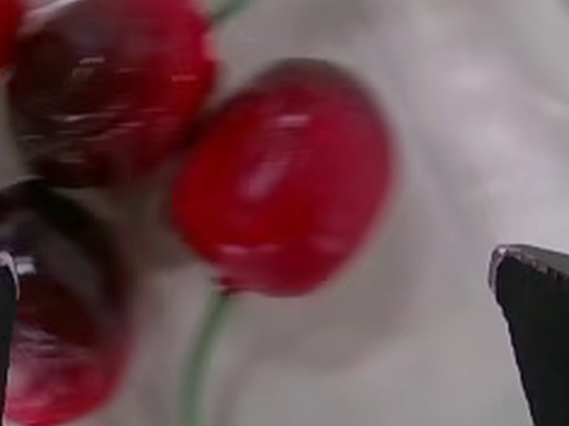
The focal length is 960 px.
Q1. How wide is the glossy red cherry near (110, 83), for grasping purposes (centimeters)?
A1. 2.8 centimeters

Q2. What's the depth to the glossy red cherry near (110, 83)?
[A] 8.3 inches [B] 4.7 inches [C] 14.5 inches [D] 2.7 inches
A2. [B] 4.7 inches

